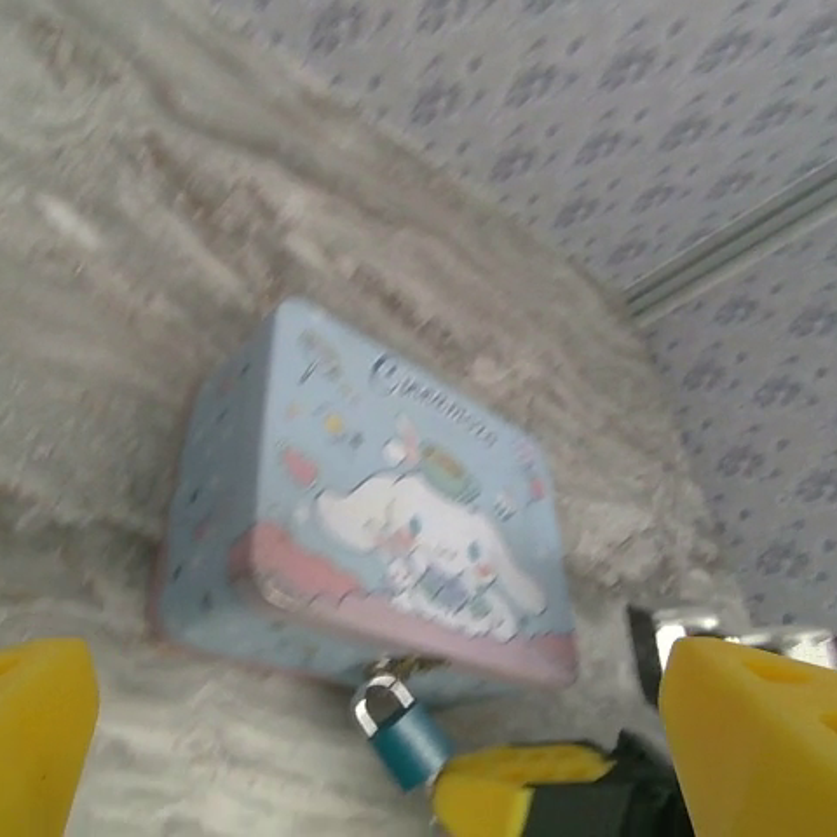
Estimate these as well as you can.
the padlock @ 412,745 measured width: 23 millimetres
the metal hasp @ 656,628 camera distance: 266 millimetres
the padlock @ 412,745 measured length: 42 millimetres
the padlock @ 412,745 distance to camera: 257 millimetres
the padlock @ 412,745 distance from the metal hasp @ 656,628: 105 millimetres
